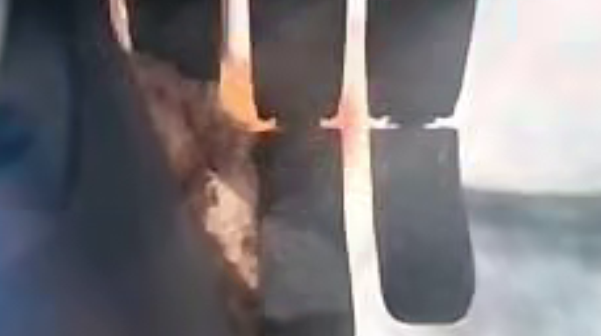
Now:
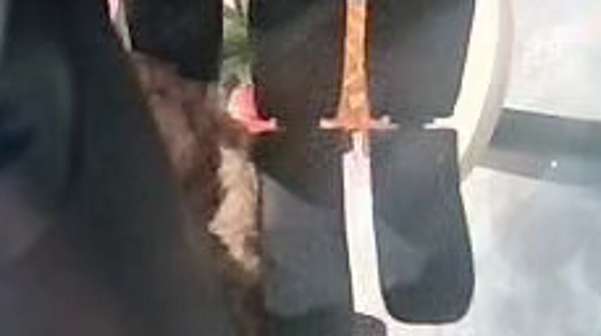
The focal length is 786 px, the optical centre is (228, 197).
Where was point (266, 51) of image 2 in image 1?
moved
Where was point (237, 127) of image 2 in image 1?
moved
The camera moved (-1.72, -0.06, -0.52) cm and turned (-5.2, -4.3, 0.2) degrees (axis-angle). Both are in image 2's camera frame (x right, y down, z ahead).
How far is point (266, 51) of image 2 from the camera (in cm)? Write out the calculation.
Match in image 1: it moved, so can't triangulate
Estimated depth ≈ 10.4 cm
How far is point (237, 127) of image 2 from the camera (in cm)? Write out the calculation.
Match in image 1: it moved, so can't triangulate
Estimated depth ≈ 10.9 cm
